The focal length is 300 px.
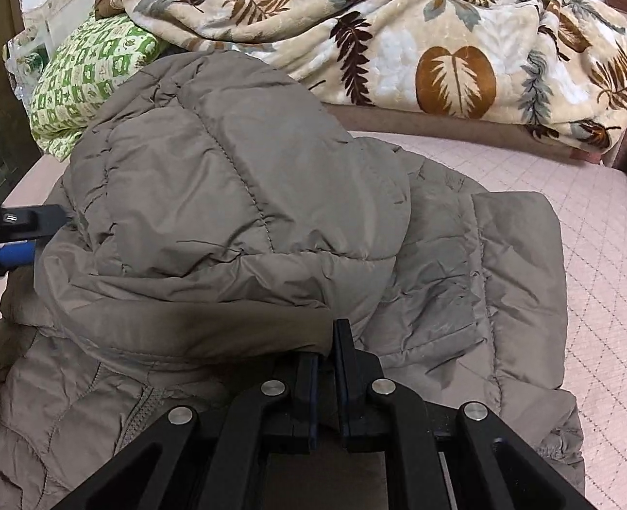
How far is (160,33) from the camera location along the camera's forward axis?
327 millimetres

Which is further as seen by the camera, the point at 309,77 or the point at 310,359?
the point at 309,77

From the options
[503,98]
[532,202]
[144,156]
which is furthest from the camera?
[503,98]

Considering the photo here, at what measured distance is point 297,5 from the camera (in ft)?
1.072

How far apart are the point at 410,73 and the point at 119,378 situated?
44.6cm

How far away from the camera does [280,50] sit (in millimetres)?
336

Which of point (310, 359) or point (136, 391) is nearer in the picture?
point (310, 359)

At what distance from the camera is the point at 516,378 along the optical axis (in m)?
0.117

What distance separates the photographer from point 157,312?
0.336ft

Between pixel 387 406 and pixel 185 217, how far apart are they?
0.322ft

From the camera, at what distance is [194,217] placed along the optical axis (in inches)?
4.39

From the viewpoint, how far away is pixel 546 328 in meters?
0.128

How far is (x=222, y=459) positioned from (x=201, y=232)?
8.3 centimetres

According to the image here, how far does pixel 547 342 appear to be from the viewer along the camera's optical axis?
124 mm

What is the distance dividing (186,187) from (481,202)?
0.186 metres

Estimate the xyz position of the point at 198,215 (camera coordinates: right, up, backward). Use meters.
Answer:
(-0.046, 0.016, -0.112)

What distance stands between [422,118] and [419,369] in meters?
0.360

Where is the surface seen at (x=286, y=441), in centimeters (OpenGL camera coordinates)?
(-0.7, -4.7, -6.5)

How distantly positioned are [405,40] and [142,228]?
1.314 feet

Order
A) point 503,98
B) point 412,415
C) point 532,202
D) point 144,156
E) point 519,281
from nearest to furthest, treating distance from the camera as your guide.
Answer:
point 412,415 → point 144,156 → point 519,281 → point 532,202 → point 503,98

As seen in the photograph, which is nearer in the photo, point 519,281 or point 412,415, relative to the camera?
point 412,415

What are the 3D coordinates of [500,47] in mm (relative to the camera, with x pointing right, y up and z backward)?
(257, 285, -275)

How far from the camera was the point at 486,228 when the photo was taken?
0.170 metres
